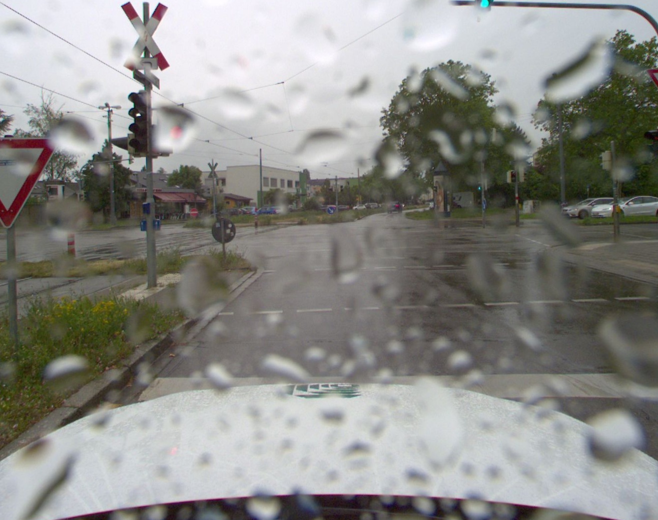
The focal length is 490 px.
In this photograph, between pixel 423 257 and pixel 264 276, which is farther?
pixel 423 257

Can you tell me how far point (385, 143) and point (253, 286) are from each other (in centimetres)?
4742

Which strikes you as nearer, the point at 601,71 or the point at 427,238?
the point at 601,71

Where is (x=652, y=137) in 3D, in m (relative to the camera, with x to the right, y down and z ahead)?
(26.30, -9.98, 39.54)

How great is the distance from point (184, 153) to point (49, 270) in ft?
17.5

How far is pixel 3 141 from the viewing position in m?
3.83

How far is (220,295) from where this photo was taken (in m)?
8.17

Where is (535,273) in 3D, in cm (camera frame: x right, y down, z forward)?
(417, 23, 1013)

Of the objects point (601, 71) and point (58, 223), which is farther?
point (58, 223)

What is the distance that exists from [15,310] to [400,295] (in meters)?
5.40

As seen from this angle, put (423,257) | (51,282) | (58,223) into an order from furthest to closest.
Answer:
(58,223) → (423,257) → (51,282)

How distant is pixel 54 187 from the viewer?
40.4 metres

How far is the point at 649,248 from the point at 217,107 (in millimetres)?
11976

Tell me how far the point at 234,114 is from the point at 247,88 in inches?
22.3

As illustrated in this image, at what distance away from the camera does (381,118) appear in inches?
2105

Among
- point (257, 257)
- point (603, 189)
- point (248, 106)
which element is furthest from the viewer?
point (603, 189)

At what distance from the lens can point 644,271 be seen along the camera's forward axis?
10.0 meters

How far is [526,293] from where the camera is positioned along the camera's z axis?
800cm

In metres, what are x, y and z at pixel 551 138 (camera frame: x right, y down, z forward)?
(18.66, -10.17, 40.65)

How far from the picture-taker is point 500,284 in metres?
8.99

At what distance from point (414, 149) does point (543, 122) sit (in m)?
12.8

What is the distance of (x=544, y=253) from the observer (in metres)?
13.3

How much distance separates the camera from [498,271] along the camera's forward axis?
10394 mm
